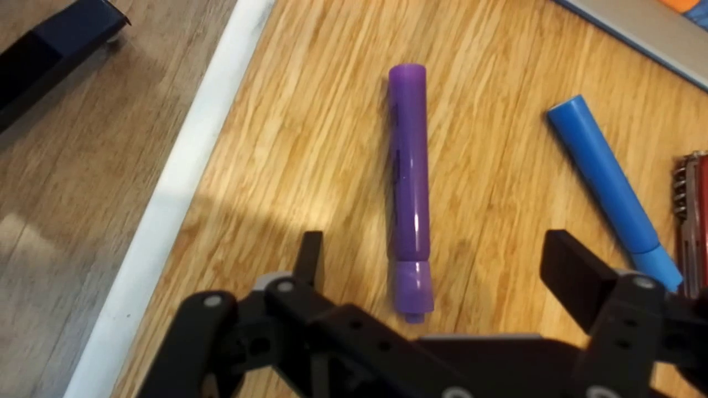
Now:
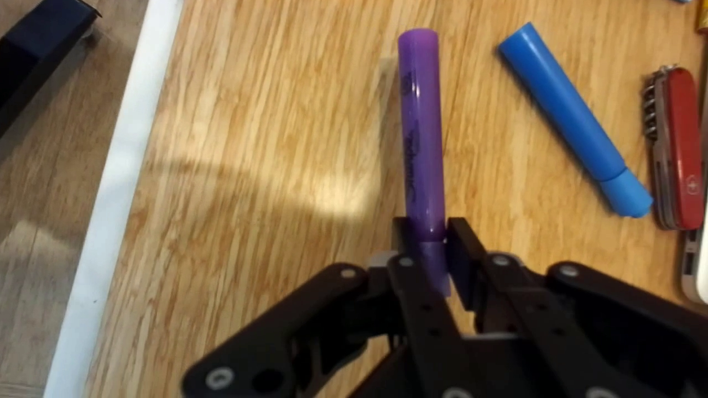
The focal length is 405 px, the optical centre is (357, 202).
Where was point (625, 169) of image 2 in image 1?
[658, 244]
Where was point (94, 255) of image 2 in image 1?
[135, 266]
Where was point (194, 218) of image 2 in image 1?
[244, 241]
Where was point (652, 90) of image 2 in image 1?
[684, 172]
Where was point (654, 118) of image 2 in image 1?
[683, 198]
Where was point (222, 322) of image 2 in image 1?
hidden
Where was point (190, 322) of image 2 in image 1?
hidden
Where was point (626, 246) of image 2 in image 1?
hidden
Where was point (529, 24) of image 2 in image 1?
[579, 96]
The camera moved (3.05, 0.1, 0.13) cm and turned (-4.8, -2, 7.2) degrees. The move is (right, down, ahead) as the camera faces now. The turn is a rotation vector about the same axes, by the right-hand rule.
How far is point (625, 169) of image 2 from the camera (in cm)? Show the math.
Match in image 1: (658, 244)
Lens distortion: small
Corrected for the turn = (658, 244) rotated by (4.8, 2, -7.2) degrees = (681, 171)
Parallax in x = 681 - 625 = 56 px
Pixels from centre = 681 - 357 = 324 px
Depth = (focal length * move right - pixels from centre * move ahead) / parallax = (405 * 3.05 - 324 * 0.13) / 56 = (1235.25 - 42.12) / 56 = 1193.13 / 56 = 21.3 cm
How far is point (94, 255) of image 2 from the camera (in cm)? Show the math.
Match in image 1: (135, 266)
Lens distortion: small
Corrected for the turn = (135, 266) rotated by (4.8, 2, -7.2) degrees = (163, 256)
Parallax in x = 163 - 94 = 69 px
Pixels from centre = 163 - 357 = -194 px
Depth = (focal length * move right - pixels from centre * move ahead) / parallax = (405 * 3.05 - (-194) * 0.13) / 69 = (1235.25 - (-25.22)) / 69 = 1260.47 / 69 = 18.3 cm
